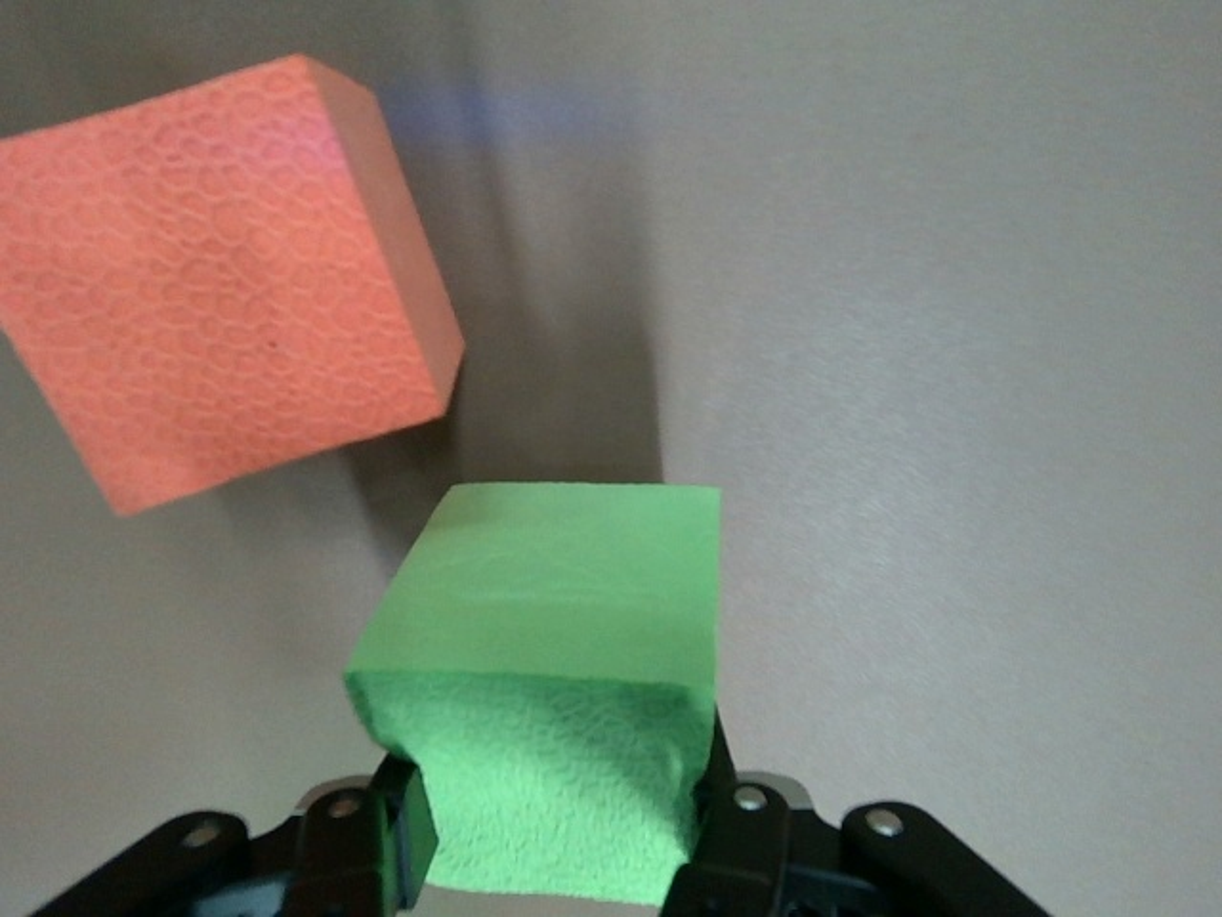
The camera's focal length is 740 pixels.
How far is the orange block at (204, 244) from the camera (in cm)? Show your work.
True span ≈ 5.8 cm
Opposite edges: (158, 97), (273, 465)
Span in the image = √((273 − 158)² + (465 − 97)²) = 386 px
Depth = focal length × true span / span in the image = 740 × 5.8 / 386 = 11.1 cm
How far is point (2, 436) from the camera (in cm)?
19.8
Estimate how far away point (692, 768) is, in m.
0.12
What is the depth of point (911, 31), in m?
0.16
